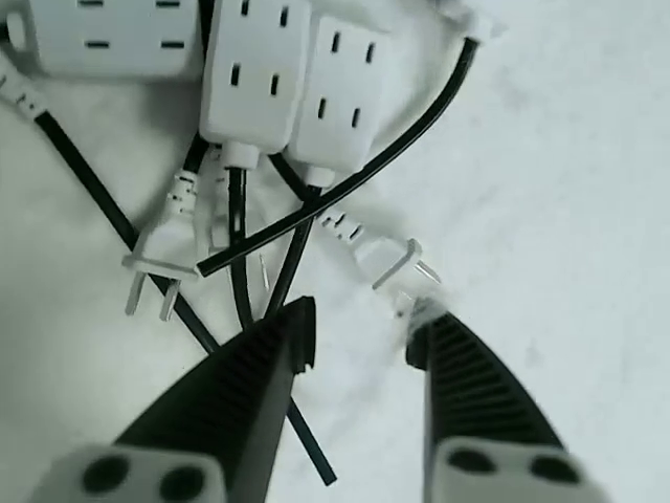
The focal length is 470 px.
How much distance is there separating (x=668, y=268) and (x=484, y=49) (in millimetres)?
133

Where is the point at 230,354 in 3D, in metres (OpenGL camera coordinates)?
(-0.022, -0.025, -0.107)

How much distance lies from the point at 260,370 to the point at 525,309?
5.68 inches

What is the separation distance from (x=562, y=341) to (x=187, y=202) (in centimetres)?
17.0

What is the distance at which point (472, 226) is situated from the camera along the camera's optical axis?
0.645 feet

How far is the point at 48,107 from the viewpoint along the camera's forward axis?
160 millimetres

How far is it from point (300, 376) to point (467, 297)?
0.252 feet

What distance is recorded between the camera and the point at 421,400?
204mm

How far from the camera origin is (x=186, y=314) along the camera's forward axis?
176 millimetres

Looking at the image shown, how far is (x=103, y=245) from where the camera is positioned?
0.169m

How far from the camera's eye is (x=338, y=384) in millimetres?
195

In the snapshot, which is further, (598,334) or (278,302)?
(598,334)

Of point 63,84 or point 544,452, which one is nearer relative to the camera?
point 544,452

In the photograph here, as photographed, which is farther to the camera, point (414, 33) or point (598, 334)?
point (598, 334)

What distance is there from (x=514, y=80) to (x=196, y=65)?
0.123m

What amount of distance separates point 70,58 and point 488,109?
148mm

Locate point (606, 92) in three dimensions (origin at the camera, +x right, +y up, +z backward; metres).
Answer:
(0.116, 0.063, -0.199)

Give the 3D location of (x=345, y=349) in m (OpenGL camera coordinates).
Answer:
(0.007, -0.043, -0.194)

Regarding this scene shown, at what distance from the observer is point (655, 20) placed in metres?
0.199

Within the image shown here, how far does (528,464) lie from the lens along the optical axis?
0.240ft

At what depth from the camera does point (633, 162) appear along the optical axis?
0.677ft

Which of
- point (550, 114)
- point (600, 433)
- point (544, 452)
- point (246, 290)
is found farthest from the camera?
point (600, 433)

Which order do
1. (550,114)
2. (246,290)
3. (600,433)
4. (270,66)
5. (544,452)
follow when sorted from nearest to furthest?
1. (544,452)
2. (270,66)
3. (246,290)
4. (550,114)
5. (600,433)
